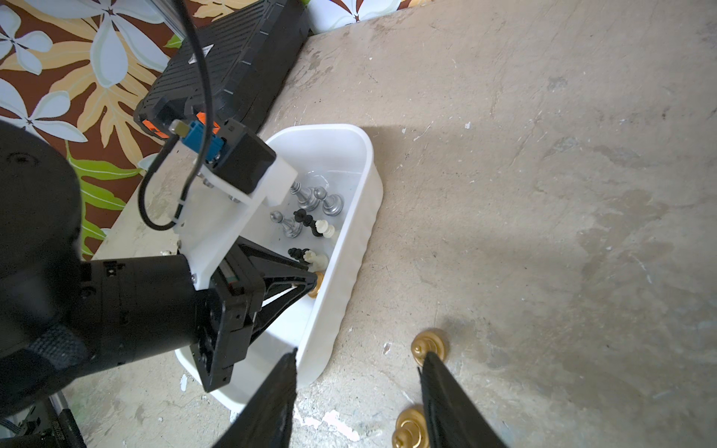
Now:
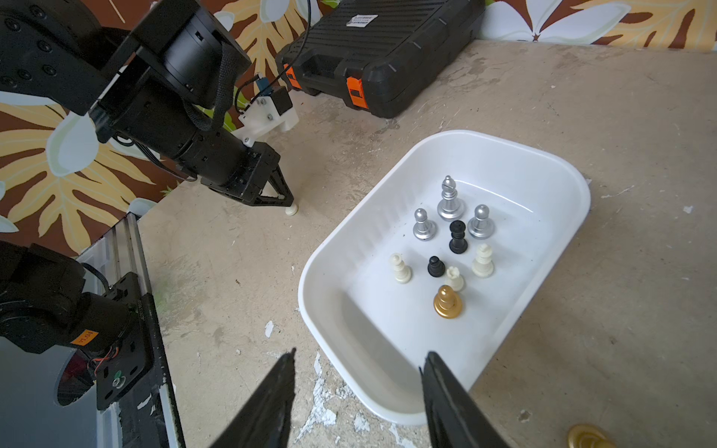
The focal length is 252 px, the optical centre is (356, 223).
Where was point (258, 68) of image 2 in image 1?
[122, 134]
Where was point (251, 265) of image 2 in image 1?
hidden
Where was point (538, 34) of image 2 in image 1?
[356, 14]
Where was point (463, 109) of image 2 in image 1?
[309, 104]
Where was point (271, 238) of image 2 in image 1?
hidden
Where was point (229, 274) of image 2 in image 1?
hidden
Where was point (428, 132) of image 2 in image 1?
hidden
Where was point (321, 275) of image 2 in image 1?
hidden
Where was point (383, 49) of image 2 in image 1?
[219, 76]
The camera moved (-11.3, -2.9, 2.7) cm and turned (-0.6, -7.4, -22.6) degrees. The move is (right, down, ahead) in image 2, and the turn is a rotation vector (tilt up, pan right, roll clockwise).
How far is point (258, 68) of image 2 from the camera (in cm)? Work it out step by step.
Same point in image 1: (122, 134)
Lens distortion: small, but non-square pixels can throw off triangulation
Depth ≈ 62.0 cm
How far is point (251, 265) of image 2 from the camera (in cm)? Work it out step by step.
Same point in image 1: hidden, so can't triangulate
Depth ≈ 36.5 cm
